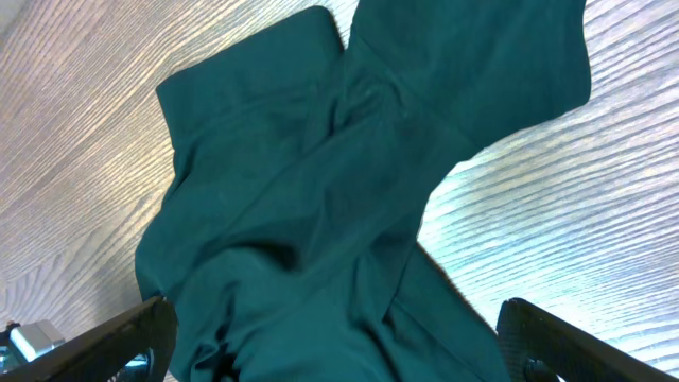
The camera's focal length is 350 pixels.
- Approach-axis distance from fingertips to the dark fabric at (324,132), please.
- 22.0 cm
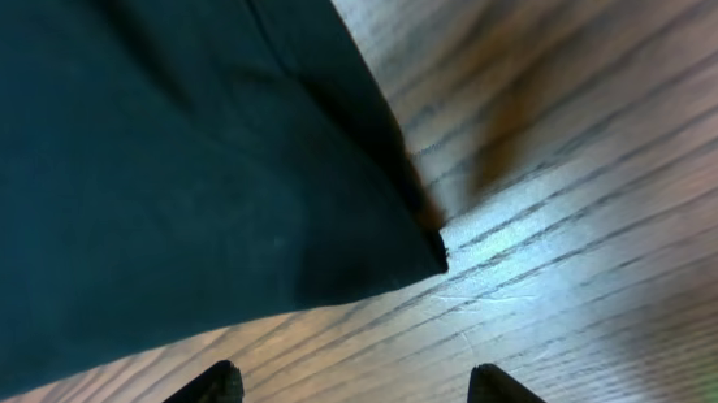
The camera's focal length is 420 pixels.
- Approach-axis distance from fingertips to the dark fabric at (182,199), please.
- 5.1 cm
